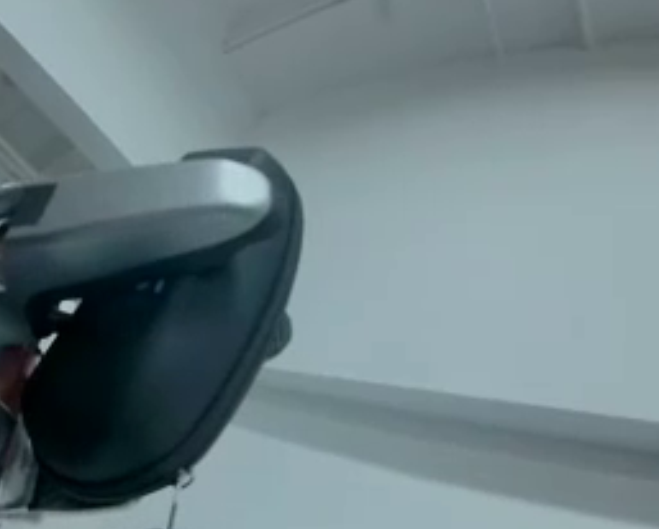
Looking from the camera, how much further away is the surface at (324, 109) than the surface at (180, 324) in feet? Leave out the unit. 6.3
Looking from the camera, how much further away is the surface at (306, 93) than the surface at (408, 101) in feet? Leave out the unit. 1.4
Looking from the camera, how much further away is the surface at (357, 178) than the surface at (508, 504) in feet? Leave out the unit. 2.4
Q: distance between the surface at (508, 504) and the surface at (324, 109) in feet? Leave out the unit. 6.0
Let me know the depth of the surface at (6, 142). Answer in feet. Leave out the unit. 8.3
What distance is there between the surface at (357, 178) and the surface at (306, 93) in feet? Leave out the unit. 3.1
